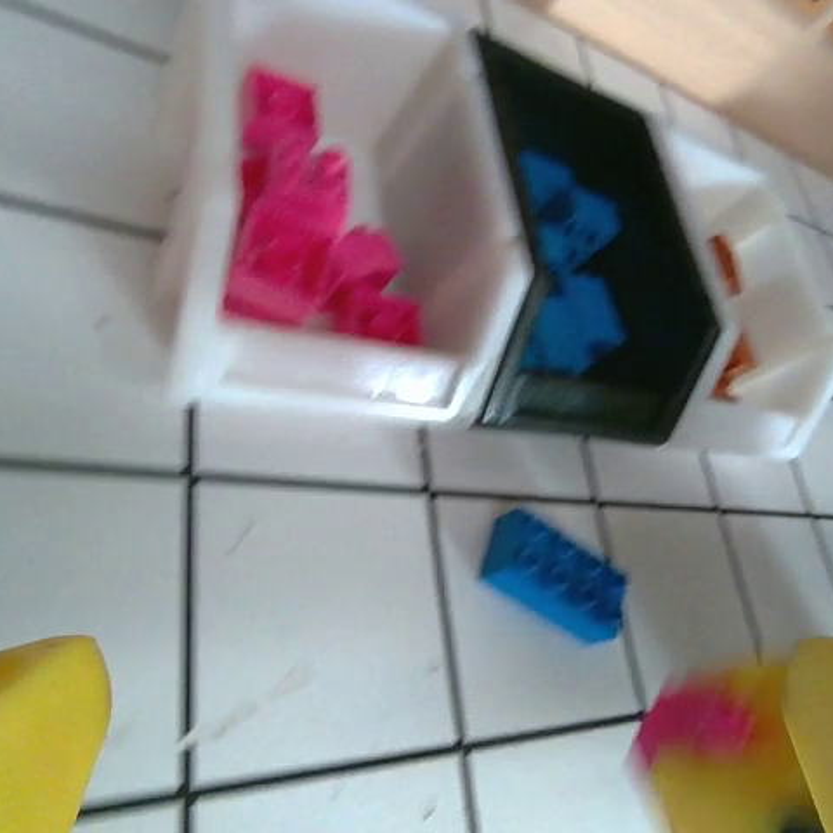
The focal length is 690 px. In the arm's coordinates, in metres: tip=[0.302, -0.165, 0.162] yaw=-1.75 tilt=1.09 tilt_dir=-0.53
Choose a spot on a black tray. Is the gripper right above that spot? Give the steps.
Black tray: pixel (644, 261)
Going straight down, the gripper lands at: (163, 747)
Gap right in the image ≈ 0.190 m
Gap up in the image ≈ 0.243 m
Image right, in the arm's axes = (cos(yaw), sin(yaw)) = (cos(-1.75), sin(-1.75)) = (-0.178, -0.984)
Image up, in the arm's axes = (-sin(yaw), cos(yaw)) = (0.984, -0.178)
Move = gap right * image right + gap up * image up = 0.190 * (-0.178, -0.984) + 0.243 * (0.984, -0.178) = (0.205, -0.230) m
Goal = tip + move = (0.302, -0.165) + (0.205, -0.230) = (0.507, -0.395) m
Length of the move = sqrt(0.205^2 + (-0.230)^2) = 0.308 m
Lined up (within 0.02 m)? 0.308 >= 0.02, so no
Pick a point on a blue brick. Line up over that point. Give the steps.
Blue brick: pixel (554, 571)
Going straight down, the gripper lands at: (163, 747)
Gap right in the image ≈ 0.138 m
Gap up in the image ≈ 0.071 m
Image right, in the arm's axes = (cos(yaw), sin(yaw)) = (cos(-1.75), sin(-1.75)) = (-0.178, -0.984)
Image up, in the arm's axes = (-sin(yaw), cos(yaw)) = (0.984, -0.178)
Move = gap right * image right + gap up * image up = 0.138 * (-0.178, -0.984) + 0.071 * (0.984, -0.178) = (0.045, -0.148) m
Goal = tip + move = (0.302, -0.165) + (0.045, -0.148) = (0.347, -0.313) m
Length of the move = sqrt(0.045^2 + (-0.148)^2) = 0.155 m
Lined up already (within 0.02 m)? 0.155 >= 0.02, so no
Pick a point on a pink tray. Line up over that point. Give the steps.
Pink tray: pixel (198, 261)
Going straight down, the gripper lands at: (163, 747)
Gap right in the image ≈ -0.031 m (measured in the arm's xy plane; from this camera angle, the point appears right of the landing spot)
Gap up in the image ≈ 0.126 m
Image right, in the arm's axes = (cos(yaw), sin(yaw)) = (cos(-1.75), sin(-1.75)) = (-0.178, -0.984)
Image up, in the arm's axes = (-sin(yaw), cos(yaw)) = (0.984, -0.178)
Move = gap right * image right + gap up * image up = -0.031 * (-0.178, -0.984) + 0.126 * (0.984, -0.178) = (0.130, 0.008) m
Goal = tip + move = (0.302, -0.165) + (0.130, 0.008) = (0.432, -0.157) m
Length of the move = sqrt(0.130^2 + 0.008^2) = 0.130 m
Lined up already (within 0.02 m)? 0.130 >= 0.02, so no
